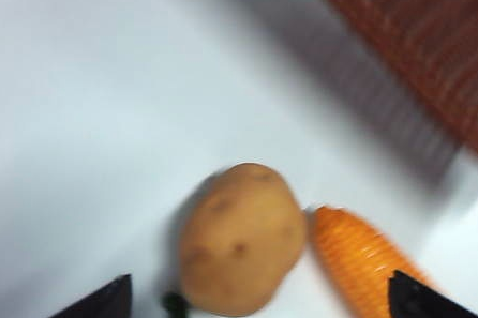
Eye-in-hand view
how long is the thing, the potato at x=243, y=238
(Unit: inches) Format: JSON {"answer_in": 3.5}
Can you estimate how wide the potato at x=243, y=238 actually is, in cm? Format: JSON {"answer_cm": 6.1}
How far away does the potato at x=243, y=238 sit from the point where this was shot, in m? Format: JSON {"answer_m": 0.256}
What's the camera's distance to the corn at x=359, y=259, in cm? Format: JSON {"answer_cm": 28.8}
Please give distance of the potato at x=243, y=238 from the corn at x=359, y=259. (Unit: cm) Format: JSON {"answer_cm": 7.6}
